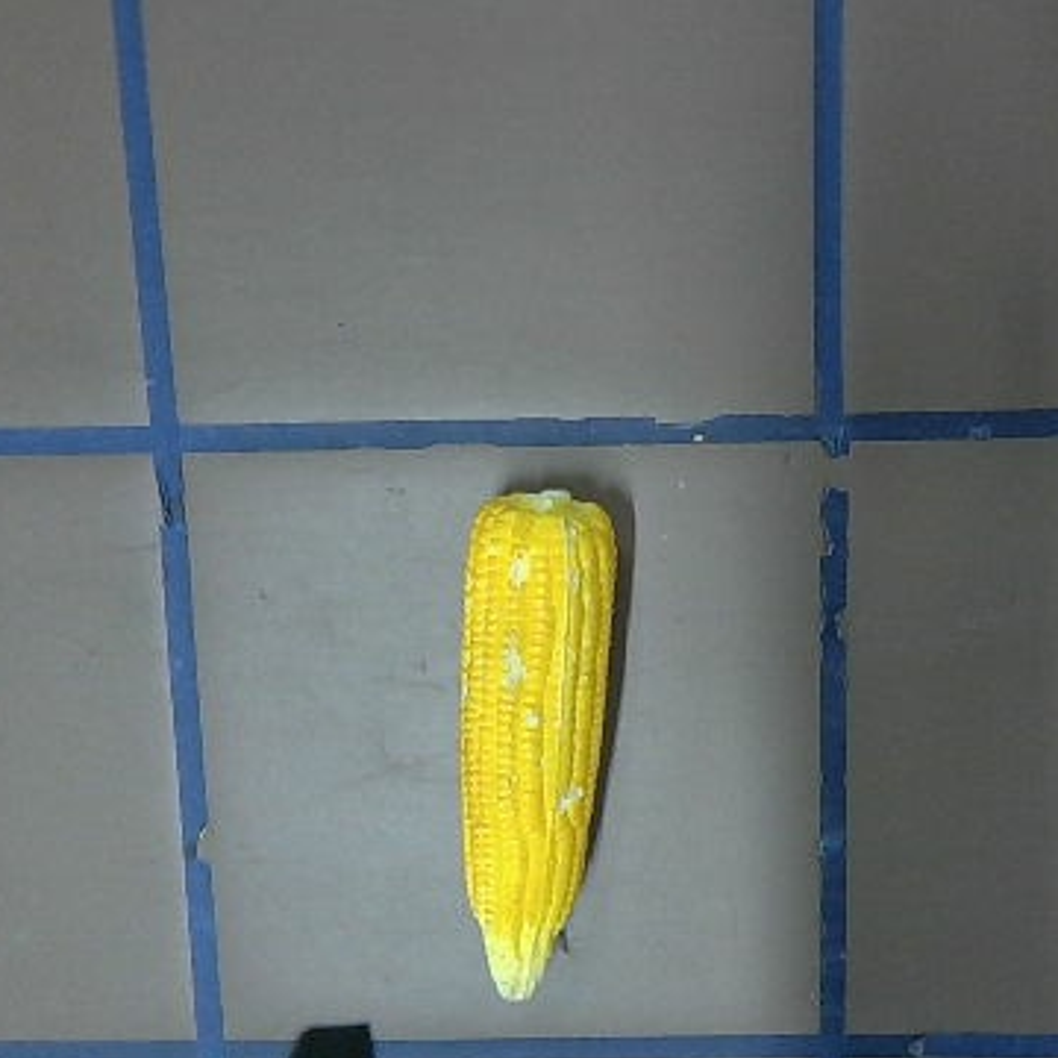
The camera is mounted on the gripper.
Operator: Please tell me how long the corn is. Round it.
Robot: Around 7 inches.
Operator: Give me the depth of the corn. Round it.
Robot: Around 18 inches.
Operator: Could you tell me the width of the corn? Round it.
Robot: Around 2 inches.
